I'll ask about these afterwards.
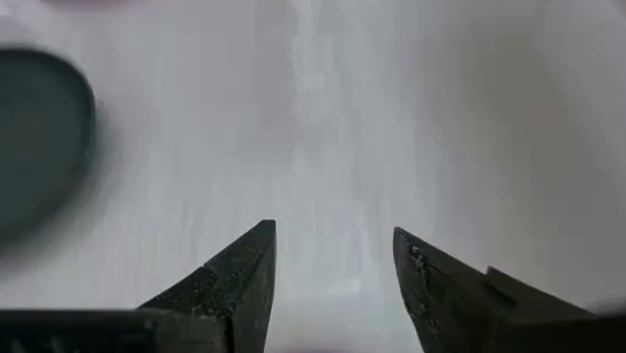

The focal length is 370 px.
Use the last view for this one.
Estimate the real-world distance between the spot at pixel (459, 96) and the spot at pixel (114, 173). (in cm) 29.3cm.
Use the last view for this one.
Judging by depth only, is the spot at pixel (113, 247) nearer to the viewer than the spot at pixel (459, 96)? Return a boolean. True
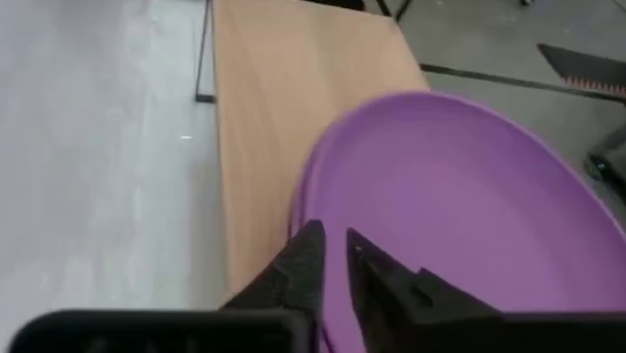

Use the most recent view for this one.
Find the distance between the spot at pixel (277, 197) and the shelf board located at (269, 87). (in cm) 9.6cm.
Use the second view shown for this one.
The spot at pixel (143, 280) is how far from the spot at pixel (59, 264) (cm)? 6.8cm.
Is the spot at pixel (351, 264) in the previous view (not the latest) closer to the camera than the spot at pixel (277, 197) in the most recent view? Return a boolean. False
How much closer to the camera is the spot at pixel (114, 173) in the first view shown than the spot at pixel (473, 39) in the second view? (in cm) 227.2cm.
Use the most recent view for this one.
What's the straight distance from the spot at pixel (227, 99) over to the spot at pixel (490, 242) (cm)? 18.5cm.
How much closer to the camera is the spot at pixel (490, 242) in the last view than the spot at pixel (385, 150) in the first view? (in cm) 9.5cm.
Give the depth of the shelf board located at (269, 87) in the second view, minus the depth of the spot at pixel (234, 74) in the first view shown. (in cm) -5.7cm.
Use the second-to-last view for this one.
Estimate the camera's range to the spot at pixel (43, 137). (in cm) 29.8cm.
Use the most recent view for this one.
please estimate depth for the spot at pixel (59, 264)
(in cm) 29.5cm.
